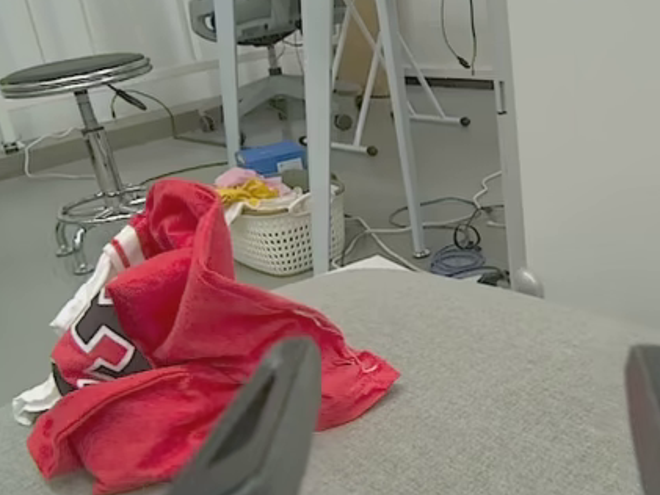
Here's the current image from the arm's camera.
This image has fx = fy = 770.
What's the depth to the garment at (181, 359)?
39.4 cm
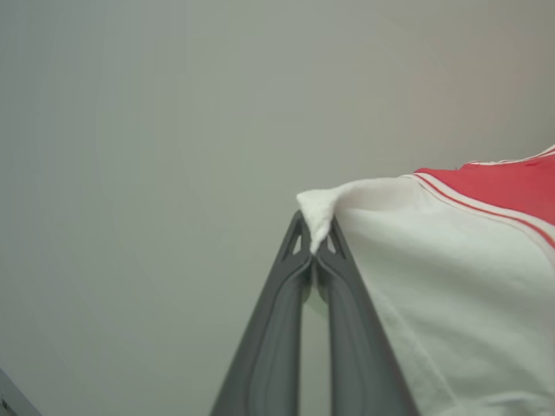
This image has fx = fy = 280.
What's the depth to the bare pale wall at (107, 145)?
26.7 cm
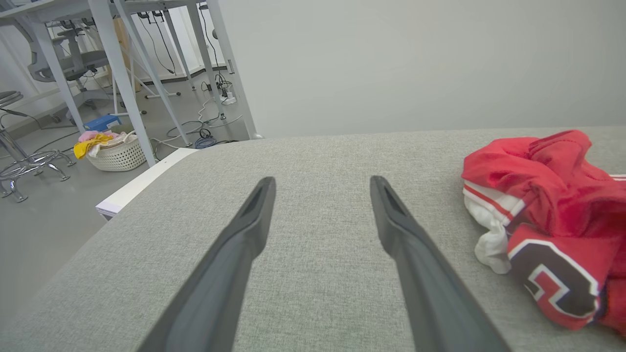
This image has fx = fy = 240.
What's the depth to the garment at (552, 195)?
14.6 cm
